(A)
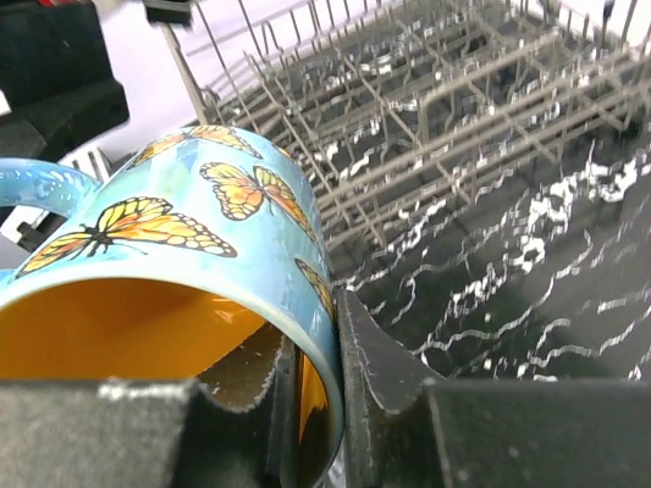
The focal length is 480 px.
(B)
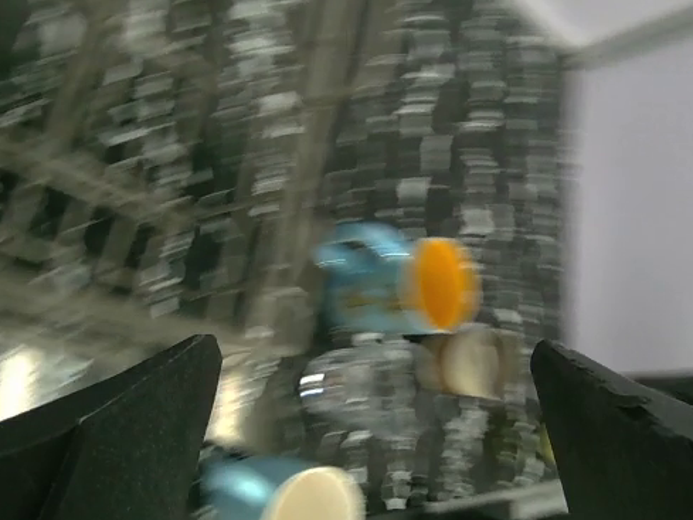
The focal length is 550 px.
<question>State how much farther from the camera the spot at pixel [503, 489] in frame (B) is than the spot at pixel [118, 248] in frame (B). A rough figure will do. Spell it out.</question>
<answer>Twelve inches.</answer>
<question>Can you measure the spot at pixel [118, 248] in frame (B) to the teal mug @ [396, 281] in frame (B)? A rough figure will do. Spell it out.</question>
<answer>Nine inches.</answer>
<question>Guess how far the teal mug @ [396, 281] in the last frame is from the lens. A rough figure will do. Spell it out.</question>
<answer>Eighteen inches.</answer>
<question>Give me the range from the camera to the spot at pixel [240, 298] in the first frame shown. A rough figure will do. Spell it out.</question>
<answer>Four inches.</answer>
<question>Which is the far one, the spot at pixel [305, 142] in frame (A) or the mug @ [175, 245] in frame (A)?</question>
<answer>The spot at pixel [305, 142] in frame (A).</answer>
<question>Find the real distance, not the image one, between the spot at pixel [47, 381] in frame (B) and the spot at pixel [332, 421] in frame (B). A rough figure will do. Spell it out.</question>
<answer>Ten inches.</answer>
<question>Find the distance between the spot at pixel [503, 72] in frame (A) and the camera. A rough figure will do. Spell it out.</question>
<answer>Twenty-seven inches.</answer>
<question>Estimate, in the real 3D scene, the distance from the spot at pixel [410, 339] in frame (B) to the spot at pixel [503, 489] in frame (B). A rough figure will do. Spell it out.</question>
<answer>Eleven inches.</answer>
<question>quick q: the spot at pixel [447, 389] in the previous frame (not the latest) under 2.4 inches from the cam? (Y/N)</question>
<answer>Y.</answer>
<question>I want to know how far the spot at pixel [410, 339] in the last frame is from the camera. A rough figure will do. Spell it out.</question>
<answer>Twenty-five inches.</answer>
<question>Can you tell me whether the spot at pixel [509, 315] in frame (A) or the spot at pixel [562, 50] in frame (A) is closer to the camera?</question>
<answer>The spot at pixel [509, 315] in frame (A).</answer>
